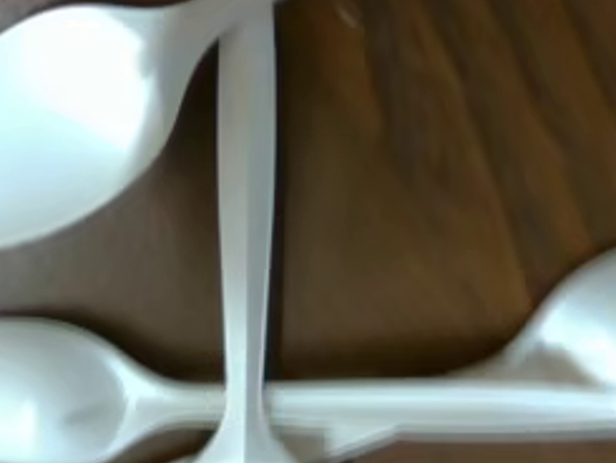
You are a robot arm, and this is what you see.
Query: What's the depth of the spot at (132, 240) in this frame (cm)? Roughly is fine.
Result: I'd say 17 centimetres.
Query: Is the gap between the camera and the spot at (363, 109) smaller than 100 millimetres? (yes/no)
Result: No.
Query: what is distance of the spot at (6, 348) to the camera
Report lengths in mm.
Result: Somewhere near 172 millimetres.
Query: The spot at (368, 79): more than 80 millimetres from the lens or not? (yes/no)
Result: Yes.
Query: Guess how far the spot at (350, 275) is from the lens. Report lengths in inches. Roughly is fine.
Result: The camera is 7 inches from the spot at (350, 275).
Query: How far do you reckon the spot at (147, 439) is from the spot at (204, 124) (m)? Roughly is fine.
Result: Around 0.08 metres.
